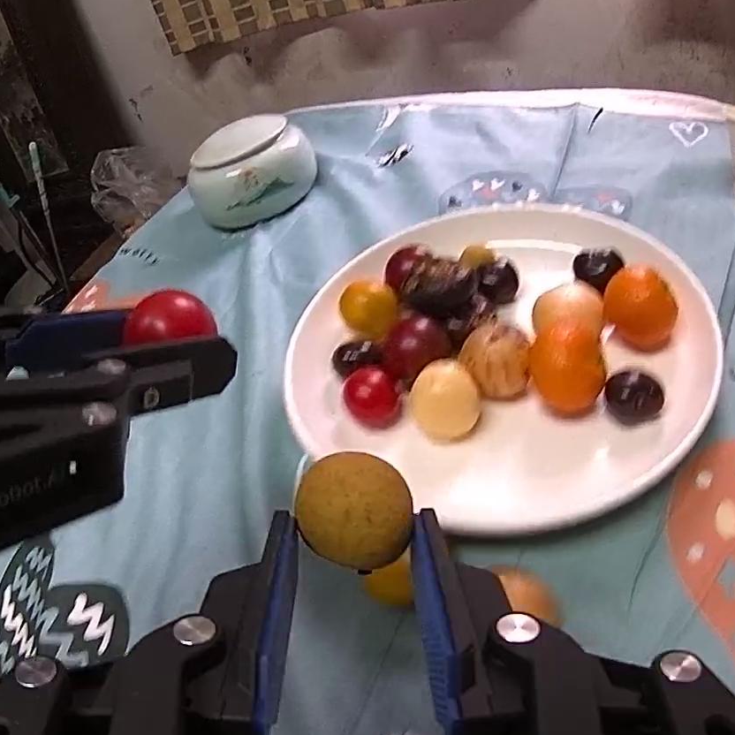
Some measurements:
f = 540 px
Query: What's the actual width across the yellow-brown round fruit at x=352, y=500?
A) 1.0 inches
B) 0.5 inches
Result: A
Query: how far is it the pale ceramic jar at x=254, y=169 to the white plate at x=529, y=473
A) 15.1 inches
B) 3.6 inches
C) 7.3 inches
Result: A
